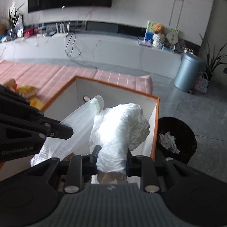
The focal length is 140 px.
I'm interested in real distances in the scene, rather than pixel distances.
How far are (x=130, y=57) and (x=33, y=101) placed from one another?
128.2 centimetres

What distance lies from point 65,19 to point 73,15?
0.13 metres

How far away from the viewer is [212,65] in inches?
50.17

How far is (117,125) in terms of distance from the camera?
0.452 ft

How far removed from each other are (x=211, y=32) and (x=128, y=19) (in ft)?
3.54

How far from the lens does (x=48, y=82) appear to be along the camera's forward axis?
490mm

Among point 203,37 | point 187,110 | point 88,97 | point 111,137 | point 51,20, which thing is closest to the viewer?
point 111,137

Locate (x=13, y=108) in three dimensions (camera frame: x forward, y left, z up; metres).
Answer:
(0.139, 0.126, 0.007)

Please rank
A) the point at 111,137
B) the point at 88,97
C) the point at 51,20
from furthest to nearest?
the point at 51,20, the point at 88,97, the point at 111,137

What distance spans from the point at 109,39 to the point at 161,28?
0.61 meters

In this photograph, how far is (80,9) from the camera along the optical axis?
4.277ft

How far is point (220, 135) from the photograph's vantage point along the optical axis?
0.96m

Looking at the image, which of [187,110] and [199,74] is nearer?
[187,110]

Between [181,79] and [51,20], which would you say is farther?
[51,20]

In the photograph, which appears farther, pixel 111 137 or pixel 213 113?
pixel 213 113

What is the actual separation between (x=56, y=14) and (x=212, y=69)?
2124mm

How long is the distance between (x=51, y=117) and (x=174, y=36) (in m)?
1.63

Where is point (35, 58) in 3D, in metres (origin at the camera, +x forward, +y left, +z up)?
(1.575, 1.089, 0.767)

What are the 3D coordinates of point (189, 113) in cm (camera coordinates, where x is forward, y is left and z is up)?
(111.8, -69.6, 0.6)

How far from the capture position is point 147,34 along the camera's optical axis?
1.41 metres

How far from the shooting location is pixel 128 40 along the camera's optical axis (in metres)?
1.44

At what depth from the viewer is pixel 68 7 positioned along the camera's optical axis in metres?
1.29

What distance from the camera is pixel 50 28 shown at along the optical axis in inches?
59.21
